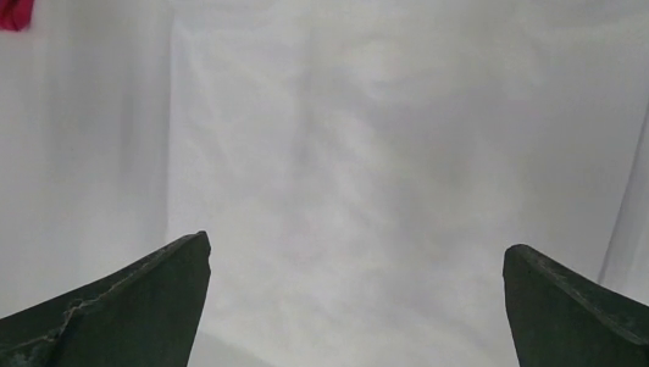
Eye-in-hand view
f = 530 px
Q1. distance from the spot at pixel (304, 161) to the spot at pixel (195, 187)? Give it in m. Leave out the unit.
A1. 0.083

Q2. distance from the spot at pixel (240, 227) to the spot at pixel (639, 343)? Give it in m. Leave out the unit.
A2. 0.249

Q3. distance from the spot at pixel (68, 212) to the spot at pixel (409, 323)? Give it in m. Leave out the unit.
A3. 0.276

